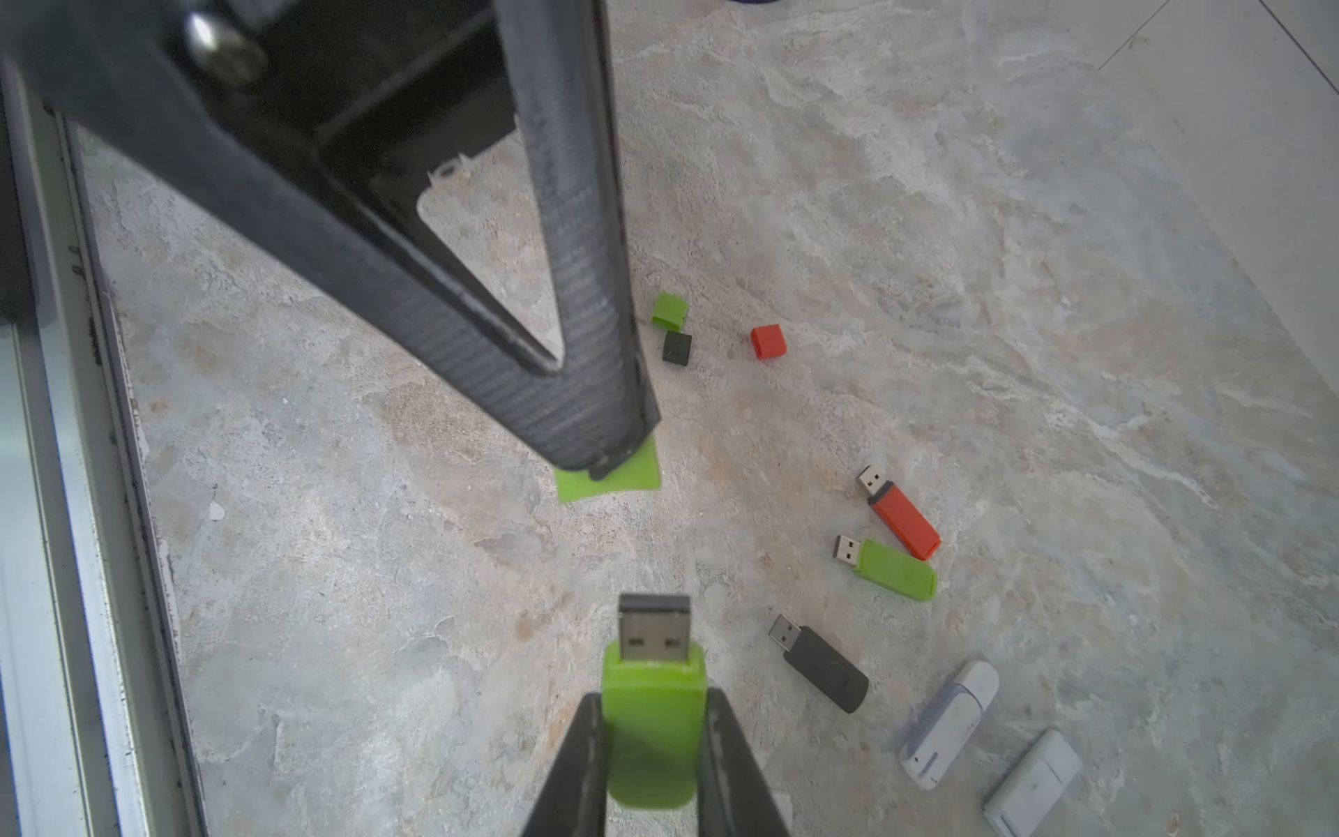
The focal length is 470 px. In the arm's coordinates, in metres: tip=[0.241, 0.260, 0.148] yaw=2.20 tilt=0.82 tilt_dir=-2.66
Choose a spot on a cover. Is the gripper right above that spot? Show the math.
Cover: at (614, 480)
Going straight down, the gripper lands at: (652, 712)
Gap right in the picture ≈ -0.012 m
Gap up in the picture ≈ 0.037 m
Picture right, in the arm's axes = (cos(yaw), sin(yaw)) = (cos(2.20), sin(2.20)) = (-0.589, 0.808)
Picture up, in the arm's axes = (-sin(yaw), cos(yaw)) = (-0.808, -0.589)
Move = gap right × picture right + gap up × picture up = -0.012 × (-0.589, 0.808) + 0.037 × (-0.808, -0.589) = (-0.023, -0.031) m
Target = tip + move = (0.241, 0.260) + (-0.023, -0.031) = (0.218, 0.229) m
Distance to move = √((-0.023)² + (-0.031)²) = 0.039 m
Lined up (within 0.02 m)? 0.039 ≥ 0.02, so no
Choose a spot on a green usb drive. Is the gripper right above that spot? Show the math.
Green usb drive: at (651, 725)
Going straight down, the gripper lands at: (652, 712)
Gap right in the picture ≈ -0.002 m
Gap up in the picture ≈ 0.000 m
Picture right, in the arm's axes = (cos(yaw), sin(yaw)) = (cos(2.20), sin(2.20)) = (-0.589, 0.808)
Picture up, in the arm's axes = (-sin(yaw), cos(yaw)) = (-0.808, -0.589)
Move = gap right × picture right + gap up × picture up = -0.002 × (-0.589, 0.808) + 0.000 × (-0.808, -0.589) = (0.001, -0.002) m
Target = tip + move = (0.241, 0.260) + (0.001, -0.002) = (0.242, 0.258) m
Distance to move = √(0.001² + (-0.002)²) = 0.002 m
Lined up (within 0.02 m)? 0.002 < 0.02, so yes
